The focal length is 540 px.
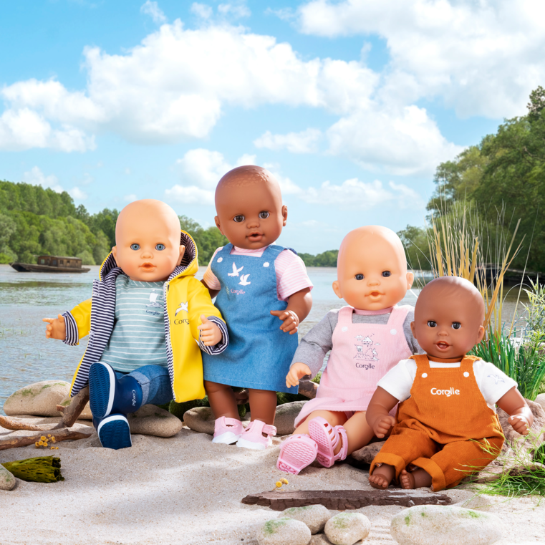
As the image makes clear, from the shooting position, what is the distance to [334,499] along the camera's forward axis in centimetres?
211

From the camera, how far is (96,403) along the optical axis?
2.89 m

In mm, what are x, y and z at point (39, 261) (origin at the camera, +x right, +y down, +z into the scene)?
(-14680, -675, 34094)

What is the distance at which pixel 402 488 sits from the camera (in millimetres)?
2418

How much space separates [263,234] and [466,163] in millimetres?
38672

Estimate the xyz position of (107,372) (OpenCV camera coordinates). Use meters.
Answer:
(-0.87, 0.53, 2.87)

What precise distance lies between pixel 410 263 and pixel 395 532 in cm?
197

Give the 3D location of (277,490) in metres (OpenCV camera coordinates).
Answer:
(0.02, 0.90, 2.24)

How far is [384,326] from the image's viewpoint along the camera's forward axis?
3.01m

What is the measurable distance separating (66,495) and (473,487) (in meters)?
1.77

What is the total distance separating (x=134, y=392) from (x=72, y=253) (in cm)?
4446

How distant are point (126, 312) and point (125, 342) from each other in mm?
183

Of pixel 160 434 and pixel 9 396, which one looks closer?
pixel 160 434

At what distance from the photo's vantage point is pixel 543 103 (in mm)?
28531

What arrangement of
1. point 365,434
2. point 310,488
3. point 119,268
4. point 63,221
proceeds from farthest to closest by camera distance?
point 63,221 → point 119,268 → point 365,434 → point 310,488

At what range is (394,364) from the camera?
2980 mm

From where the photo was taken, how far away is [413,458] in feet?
8.14

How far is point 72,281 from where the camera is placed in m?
25.2

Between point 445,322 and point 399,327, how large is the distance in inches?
18.3

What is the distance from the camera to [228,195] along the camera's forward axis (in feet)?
10.4

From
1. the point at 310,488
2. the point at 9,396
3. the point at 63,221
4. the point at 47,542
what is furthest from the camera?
the point at 63,221

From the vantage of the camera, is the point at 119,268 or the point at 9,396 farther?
the point at 9,396

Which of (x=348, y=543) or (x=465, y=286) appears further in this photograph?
(x=465, y=286)
